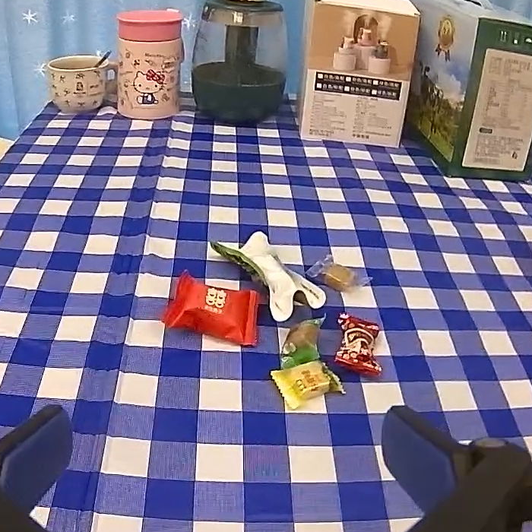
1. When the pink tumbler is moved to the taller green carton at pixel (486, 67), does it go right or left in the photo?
Right
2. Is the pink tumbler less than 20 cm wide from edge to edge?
Yes
